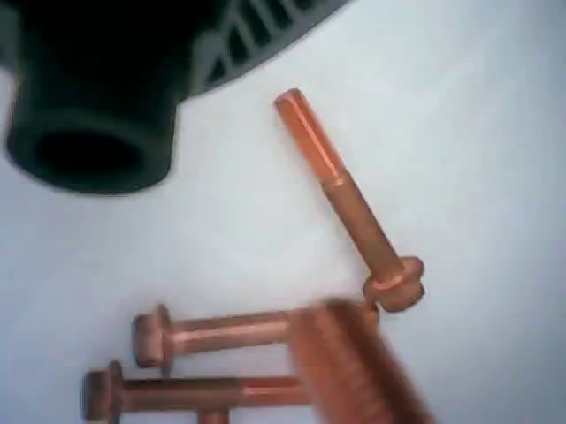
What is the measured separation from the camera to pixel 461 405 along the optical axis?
0.664 ft

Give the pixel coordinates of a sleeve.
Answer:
(89, 132)

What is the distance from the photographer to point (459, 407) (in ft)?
0.664

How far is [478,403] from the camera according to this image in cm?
20.2
